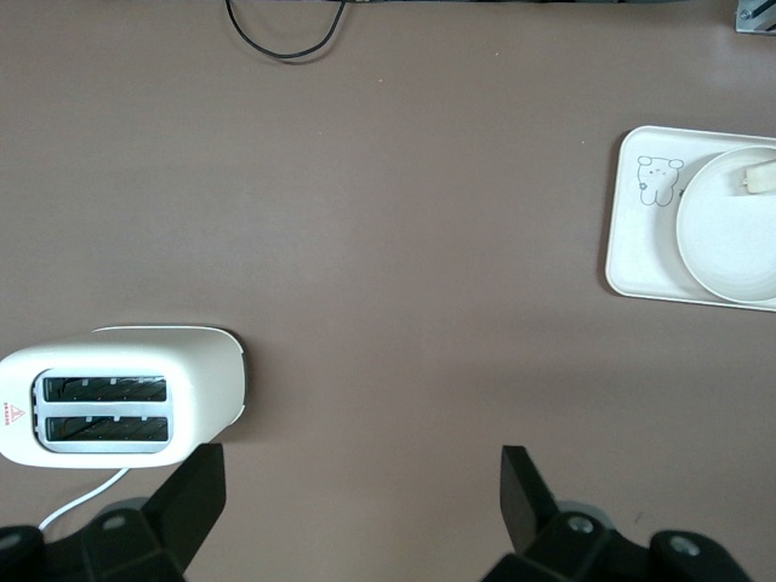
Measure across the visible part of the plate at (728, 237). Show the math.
Physical size ≈ 19.0 cm
Edge pixels: (725, 153), (725, 298)
Size in the image = 298 - 153 = 145 px
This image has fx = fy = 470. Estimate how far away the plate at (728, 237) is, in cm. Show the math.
Depth = focal length × physical size / size in the image = 470 × 19.0 / 145 = 61.6 cm
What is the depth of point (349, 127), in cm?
62.0
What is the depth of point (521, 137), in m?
0.618
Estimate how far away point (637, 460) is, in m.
0.636
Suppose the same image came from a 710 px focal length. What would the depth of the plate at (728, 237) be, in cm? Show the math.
Depth = focal length × physical size / size in the image = 710 × 19.0 / 145 = 93.0 cm
